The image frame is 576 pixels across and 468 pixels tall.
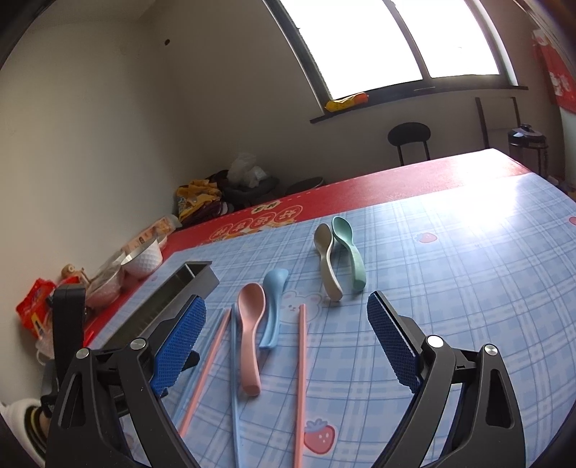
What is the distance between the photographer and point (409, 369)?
2.44 inches

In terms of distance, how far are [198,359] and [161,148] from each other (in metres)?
1.279

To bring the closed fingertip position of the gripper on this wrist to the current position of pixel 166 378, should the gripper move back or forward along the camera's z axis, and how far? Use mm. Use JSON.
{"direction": "back", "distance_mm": 65}

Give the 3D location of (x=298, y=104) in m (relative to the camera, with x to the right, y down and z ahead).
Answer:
(0.083, -0.776, 1.115)

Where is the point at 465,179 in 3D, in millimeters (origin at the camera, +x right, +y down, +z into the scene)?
(353, -117, 315)

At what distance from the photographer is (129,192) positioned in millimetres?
898

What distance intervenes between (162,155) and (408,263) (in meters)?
1.335

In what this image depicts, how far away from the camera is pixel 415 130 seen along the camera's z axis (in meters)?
0.896

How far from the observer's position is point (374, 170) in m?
1.164

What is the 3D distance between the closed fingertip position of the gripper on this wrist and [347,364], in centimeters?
8.9

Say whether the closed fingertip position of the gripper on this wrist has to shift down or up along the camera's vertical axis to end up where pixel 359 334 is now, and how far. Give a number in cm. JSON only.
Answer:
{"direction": "down", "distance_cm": 4.9}

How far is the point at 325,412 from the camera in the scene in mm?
126

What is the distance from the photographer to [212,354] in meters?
0.218

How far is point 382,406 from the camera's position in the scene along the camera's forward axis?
4.41 inches

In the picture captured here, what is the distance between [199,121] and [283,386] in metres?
1.613

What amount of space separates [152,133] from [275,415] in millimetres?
1411

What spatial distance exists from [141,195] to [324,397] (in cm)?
118.0

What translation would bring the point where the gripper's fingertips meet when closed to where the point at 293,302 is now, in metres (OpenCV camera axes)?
(0.009, 0.038, 0.126)

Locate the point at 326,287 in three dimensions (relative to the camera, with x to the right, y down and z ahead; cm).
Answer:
(4.7, 5.2, 23.8)

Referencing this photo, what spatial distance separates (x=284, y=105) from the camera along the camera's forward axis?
1139 mm

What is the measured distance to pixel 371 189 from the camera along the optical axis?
0.453 m

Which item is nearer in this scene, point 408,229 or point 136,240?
point 408,229

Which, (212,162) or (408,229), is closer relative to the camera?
(408,229)

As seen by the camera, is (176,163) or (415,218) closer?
(415,218)

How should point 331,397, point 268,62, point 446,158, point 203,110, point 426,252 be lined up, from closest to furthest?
point 331,397, point 426,252, point 446,158, point 268,62, point 203,110

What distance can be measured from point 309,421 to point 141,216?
1.139 meters

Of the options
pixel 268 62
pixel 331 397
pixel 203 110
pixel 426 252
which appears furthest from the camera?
pixel 203 110
